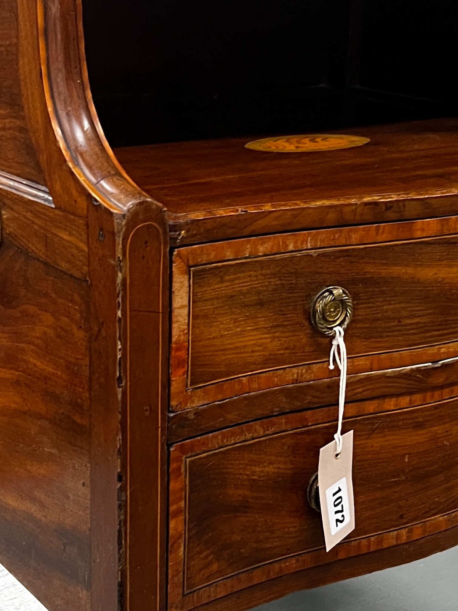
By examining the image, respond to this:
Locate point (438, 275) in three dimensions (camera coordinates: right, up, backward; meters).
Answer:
(0.22, 0.03, -1.11)

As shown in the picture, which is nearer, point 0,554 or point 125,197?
point 125,197

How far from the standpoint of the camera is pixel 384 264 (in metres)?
1.07

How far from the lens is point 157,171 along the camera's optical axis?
1.16 metres

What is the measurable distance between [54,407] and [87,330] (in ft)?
0.40

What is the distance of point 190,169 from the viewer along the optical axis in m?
1.18

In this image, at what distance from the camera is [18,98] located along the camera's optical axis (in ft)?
3.30

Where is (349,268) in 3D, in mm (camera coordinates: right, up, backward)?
(119, 37, -1046)

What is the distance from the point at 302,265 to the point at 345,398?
0.16 meters

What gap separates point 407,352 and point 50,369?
37 cm

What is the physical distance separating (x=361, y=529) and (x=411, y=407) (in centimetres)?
14

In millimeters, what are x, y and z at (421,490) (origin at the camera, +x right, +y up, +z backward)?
(214, -203, -1187)

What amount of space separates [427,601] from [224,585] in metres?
0.64

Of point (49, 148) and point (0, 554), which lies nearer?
point (49, 148)

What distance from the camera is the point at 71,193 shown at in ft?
3.07

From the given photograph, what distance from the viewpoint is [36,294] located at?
1.04 metres

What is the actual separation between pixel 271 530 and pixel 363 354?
7.9 inches

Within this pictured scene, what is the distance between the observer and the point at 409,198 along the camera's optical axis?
1.06 m

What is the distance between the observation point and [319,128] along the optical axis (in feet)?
5.25

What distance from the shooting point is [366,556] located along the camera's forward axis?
46.5 inches
